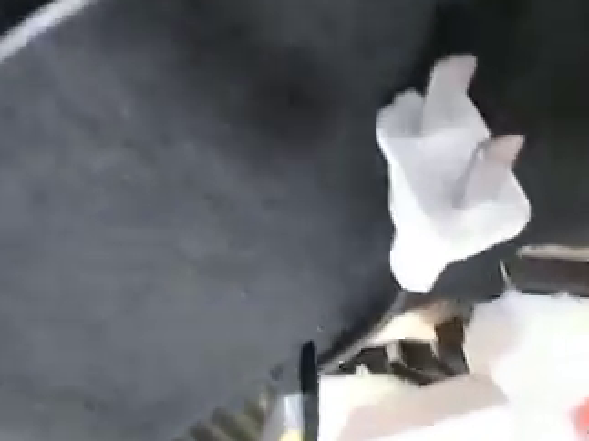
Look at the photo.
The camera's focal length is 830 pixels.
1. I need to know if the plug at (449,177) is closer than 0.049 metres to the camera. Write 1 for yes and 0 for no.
0
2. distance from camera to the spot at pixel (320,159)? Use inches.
5.1 inches
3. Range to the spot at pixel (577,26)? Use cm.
11.4 centimetres
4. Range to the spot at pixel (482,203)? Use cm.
11.5 centimetres
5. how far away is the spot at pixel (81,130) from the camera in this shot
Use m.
0.114 metres
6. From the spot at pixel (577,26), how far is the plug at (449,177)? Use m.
0.027 metres
